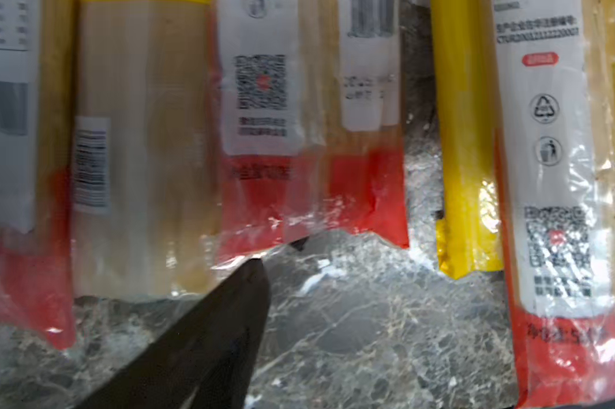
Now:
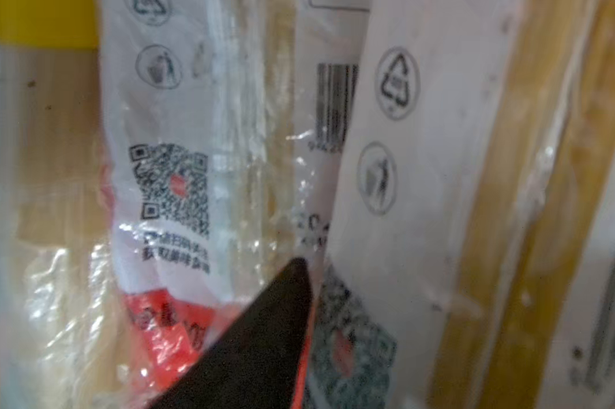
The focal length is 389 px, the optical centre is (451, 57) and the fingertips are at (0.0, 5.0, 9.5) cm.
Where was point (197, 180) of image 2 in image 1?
[278, 72]
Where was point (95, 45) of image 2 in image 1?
out of view
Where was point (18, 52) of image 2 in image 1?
[160, 2]
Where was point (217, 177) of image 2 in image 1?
[292, 69]
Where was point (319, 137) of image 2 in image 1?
[353, 29]
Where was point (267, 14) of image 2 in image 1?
out of view
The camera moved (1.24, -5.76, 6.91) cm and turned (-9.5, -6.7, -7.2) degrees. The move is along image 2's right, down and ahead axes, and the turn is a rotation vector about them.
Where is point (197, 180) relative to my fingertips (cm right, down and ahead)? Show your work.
Same point in image 1: (278, 72)
Lens distortion: small
With the camera's turn undone = (278, 72) rotated by (9.5, 6.7, 7.2) degrees = (332, -10)
Parallax in y = -10 - 180 = -190 px
Pixels from centre = -10 - 57 = -67 px
Depth = (focal length * move down - pixels from centre * move ahead) / parallax = (389 * (-5.76) - (-67) * 6.91) / (-190) = (-2240.64 - (-462.97)) / (-190) = -1777.67 / (-190) = 9.4 cm
Right of the camera: about -6.1 cm
Down from the camera: about 2.8 cm
Offset = (right, down, depth) - fingertips = (-6.1, 2.8, 9.4) - (0.0, 5.0, 9.5) = (-6.1, -2.2, -0.1) cm
If I closed now, would that point be between the fingertips? no
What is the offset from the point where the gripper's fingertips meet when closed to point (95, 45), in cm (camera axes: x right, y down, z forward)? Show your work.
Same point in image 1: out of view, so can't triangulate
Depth by eye: about 9.7 cm
Right of the camera = (x - centre x) * depth / focal length = (95 - 451) * 9.7 / 389 = -8.9 cm
Down from the camera = (y - centre y) * depth / focal length = (45 - 57) * 9.7 / 389 = -0.3 cm
Offset = (right, down, depth) - fingertips = (-8.9, -0.3, 9.7) - (0.0, 5.0, 9.5) = (-8.9, -5.3, 0.2) cm
If I closed now, would that point be between the fingertips? no
